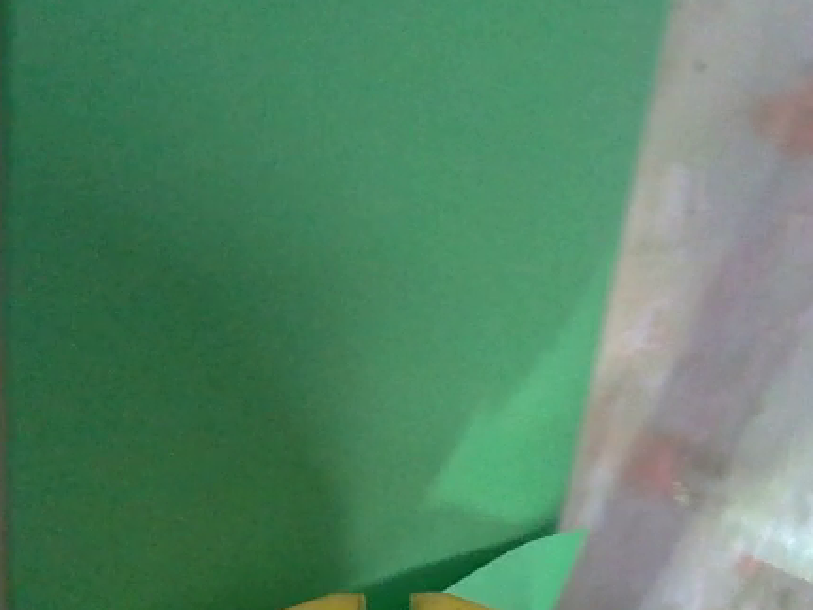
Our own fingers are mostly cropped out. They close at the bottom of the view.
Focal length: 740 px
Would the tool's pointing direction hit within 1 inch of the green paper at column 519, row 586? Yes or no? no
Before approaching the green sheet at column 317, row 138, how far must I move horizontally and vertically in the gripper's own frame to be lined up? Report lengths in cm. Go 0.8 centimetres left and 5.4 centimetres up.
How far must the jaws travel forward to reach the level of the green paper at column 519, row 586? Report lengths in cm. It's 2.9 centimetres.
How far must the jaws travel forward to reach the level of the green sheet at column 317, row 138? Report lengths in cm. The green sheet at column 317, row 138: 1.0 centimetres.
